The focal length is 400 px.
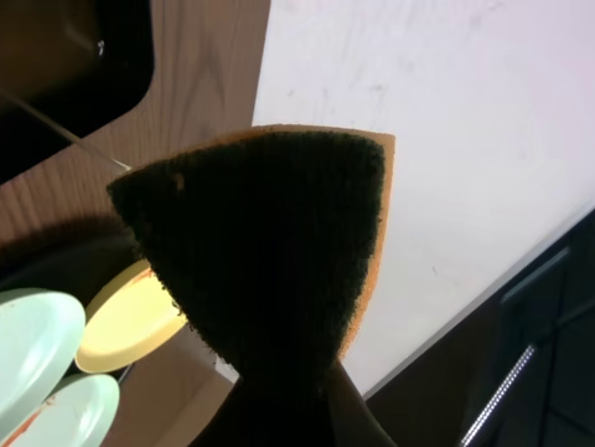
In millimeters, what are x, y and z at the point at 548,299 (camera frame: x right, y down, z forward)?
(1869, 567, 3001)

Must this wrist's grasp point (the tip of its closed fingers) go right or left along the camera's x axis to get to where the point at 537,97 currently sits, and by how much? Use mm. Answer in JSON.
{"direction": "right", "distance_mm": 199}

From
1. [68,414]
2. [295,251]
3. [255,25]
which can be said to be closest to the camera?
[295,251]

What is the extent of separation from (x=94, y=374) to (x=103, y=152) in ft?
0.879

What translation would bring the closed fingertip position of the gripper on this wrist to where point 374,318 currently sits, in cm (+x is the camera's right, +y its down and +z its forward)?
(12.3, 11.4, 53.6)

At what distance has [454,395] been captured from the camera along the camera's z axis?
4.238ft

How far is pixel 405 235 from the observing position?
0.490 meters

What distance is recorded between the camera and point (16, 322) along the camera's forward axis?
1.033ft

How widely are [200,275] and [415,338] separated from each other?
0.598 m

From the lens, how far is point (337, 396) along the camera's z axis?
0.223 ft

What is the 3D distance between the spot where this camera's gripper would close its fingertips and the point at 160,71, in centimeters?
28.9

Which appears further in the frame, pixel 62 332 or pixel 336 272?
pixel 62 332

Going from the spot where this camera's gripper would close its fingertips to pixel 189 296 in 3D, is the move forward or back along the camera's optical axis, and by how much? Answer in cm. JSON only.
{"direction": "back", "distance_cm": 2.4}

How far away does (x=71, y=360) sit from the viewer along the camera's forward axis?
37.8 centimetres

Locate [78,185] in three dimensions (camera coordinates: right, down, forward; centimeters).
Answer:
(-16.7, -2.9, 30.3)

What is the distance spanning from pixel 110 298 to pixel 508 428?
10.202 feet

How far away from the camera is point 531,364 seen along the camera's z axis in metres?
2.832

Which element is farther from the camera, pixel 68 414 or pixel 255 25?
pixel 68 414

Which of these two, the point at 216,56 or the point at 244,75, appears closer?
the point at 216,56

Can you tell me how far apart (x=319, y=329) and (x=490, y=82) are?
0.340m

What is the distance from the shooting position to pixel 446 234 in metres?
0.460

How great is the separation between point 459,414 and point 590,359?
2031 mm

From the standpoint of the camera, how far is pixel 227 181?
69mm

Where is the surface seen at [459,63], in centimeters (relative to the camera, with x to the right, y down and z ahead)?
(13.6, -13.5, 34.0)

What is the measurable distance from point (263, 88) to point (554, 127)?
0.293 metres

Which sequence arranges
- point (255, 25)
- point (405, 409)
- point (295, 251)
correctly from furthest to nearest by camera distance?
point (405, 409), point (255, 25), point (295, 251)

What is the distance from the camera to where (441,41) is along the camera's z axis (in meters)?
0.335
